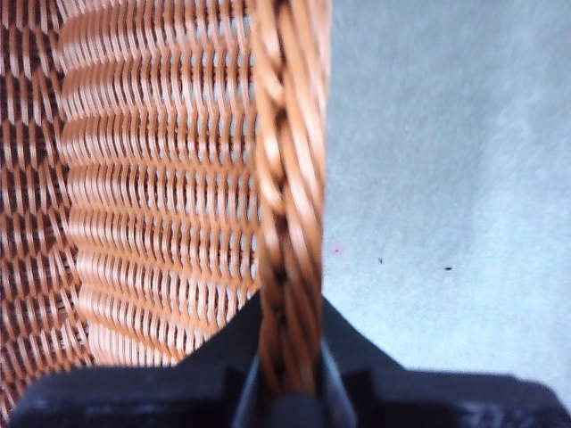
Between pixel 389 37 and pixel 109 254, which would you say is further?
pixel 389 37

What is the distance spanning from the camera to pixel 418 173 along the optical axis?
33.1 cm

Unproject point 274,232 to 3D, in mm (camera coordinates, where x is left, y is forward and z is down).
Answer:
(4, 86, 4)

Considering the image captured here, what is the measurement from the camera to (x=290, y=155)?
3.27 inches

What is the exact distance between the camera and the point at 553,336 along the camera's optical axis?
1.025ft

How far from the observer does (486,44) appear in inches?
12.67

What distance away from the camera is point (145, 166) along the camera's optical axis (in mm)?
198

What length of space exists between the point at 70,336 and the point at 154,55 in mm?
165

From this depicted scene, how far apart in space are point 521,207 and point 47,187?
33.0 cm

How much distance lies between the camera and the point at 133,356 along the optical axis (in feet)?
0.694

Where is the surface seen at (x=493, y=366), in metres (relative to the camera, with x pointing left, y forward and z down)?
(-0.159, 0.319, 0.121)

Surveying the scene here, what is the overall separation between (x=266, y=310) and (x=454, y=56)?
0.311 metres

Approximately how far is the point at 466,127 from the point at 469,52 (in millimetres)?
60

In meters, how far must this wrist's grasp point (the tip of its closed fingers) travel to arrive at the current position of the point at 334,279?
0.212

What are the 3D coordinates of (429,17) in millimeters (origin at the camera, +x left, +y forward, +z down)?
(-112, 329, -159)

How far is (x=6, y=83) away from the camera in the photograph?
0.697 feet

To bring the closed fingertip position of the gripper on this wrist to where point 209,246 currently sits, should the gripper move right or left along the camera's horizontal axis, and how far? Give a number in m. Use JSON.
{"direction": "left", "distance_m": 0.038}

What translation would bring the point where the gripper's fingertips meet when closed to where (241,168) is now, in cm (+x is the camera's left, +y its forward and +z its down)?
(2.2, 3.8, -4.5)

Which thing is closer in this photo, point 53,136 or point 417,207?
point 53,136

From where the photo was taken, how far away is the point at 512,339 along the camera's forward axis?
318mm

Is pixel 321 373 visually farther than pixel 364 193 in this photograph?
No

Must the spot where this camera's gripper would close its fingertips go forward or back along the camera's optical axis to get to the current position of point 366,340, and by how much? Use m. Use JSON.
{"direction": "back", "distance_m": 0.042}

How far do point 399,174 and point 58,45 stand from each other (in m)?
0.251

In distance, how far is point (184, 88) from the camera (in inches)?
7.09

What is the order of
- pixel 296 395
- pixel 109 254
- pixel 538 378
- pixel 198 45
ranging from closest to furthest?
pixel 296 395
pixel 198 45
pixel 109 254
pixel 538 378

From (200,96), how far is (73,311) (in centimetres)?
15.0

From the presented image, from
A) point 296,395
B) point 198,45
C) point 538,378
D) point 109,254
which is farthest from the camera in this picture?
point 538,378
